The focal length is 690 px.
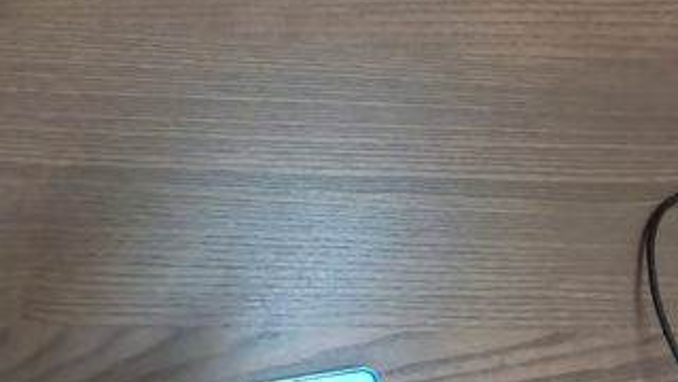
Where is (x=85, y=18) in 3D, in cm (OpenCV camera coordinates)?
(-14.7, -10.0, 39.7)

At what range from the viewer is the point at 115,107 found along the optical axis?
39.2 centimetres

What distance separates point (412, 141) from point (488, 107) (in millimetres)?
57

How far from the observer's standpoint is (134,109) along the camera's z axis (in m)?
0.394

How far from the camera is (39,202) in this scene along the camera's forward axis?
0.371m

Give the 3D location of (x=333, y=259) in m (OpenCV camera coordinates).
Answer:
(-0.004, 0.041, 0.406)

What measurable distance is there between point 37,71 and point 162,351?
0.569ft

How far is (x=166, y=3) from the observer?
410 millimetres

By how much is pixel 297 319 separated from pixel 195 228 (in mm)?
79

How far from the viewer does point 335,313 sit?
40.1 cm

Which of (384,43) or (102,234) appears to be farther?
(384,43)

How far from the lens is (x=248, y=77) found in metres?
0.414

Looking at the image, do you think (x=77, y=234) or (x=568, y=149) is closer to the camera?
(x=77, y=234)

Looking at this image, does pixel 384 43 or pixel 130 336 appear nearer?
pixel 130 336

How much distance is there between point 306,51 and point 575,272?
218 millimetres

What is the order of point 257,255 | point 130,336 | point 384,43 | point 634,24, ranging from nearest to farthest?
point 130,336 → point 257,255 → point 384,43 → point 634,24

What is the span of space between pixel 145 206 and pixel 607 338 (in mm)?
296

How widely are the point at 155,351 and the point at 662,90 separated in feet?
1.223

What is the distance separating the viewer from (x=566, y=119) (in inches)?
18.20

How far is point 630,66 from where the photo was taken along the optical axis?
1.581ft

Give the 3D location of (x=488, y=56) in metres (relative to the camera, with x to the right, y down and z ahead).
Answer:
(0.095, -0.086, 0.457)

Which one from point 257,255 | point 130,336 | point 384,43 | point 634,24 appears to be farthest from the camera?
point 634,24

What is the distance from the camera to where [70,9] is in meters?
0.395
